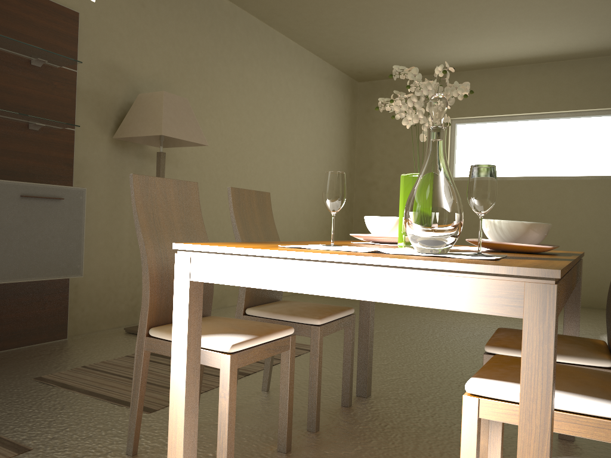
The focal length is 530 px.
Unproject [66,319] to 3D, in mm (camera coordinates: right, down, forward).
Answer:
(-1649, 624, 3652)

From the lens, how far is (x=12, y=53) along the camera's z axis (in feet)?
10.6

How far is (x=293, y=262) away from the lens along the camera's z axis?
132 cm

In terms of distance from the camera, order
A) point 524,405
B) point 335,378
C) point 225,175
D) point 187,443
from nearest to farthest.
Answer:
point 524,405, point 187,443, point 335,378, point 225,175

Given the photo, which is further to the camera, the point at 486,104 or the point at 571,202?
the point at 486,104

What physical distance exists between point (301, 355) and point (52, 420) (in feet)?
5.36

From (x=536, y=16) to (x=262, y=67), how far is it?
2.79 meters

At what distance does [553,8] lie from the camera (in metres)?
4.99

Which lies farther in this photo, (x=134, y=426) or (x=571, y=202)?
(x=571, y=202)

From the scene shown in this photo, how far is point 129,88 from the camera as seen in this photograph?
411cm

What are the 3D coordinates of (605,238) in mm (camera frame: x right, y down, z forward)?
(3537, 109, 6243)

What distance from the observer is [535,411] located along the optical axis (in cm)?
104

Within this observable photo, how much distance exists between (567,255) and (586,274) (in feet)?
17.1

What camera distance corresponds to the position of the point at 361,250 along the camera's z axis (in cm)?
143

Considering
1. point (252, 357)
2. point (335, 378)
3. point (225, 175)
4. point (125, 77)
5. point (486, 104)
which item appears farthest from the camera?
point (486, 104)

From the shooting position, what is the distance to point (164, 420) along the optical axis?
225cm

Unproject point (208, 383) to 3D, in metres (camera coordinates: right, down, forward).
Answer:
(-0.51, 0.81, 2.78)

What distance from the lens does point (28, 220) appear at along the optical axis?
9.90 ft

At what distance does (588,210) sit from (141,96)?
525 centimetres

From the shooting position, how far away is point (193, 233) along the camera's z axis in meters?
2.12

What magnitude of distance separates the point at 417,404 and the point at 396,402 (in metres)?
0.10

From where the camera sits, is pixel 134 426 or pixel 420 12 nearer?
pixel 134 426

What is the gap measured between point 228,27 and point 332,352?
3319 mm
